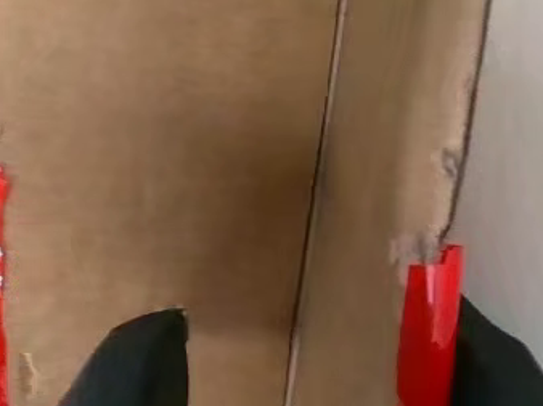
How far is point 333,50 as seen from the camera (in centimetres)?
11.6

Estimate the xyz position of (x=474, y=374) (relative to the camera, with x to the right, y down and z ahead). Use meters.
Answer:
(0.021, 0.018, 0.066)

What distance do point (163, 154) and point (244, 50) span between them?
0.074 ft

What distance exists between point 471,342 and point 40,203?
0.07m

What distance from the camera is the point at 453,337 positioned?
0.217 feet

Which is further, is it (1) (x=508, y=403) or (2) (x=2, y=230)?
(2) (x=2, y=230)

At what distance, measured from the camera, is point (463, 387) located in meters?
0.07

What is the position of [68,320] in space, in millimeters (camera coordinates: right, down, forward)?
(-34, 19, 103)

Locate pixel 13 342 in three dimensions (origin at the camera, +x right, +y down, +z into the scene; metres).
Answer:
(-0.041, 0.022, 0.099)

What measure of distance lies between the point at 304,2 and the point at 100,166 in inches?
1.75

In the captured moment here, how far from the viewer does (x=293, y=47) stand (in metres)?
0.11

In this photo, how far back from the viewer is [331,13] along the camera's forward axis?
0.12 meters

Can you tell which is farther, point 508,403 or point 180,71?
point 180,71

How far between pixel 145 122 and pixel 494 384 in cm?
6.7

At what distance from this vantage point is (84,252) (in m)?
0.10

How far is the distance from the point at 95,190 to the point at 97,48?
21 mm

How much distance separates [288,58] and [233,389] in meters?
0.07

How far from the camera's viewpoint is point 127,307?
0.11 metres

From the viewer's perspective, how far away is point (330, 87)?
117mm

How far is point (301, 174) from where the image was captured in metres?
0.12

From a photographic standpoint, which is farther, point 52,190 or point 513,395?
point 52,190
